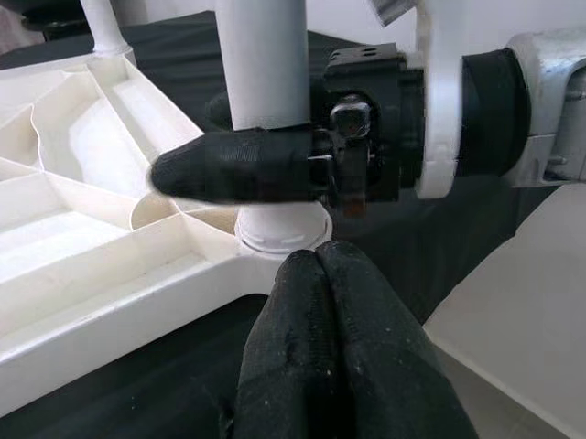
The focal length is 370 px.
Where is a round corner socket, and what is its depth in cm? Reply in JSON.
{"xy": [281, 226], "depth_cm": 15.3}
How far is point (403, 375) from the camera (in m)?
0.055
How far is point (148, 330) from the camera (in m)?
0.159
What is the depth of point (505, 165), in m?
0.135
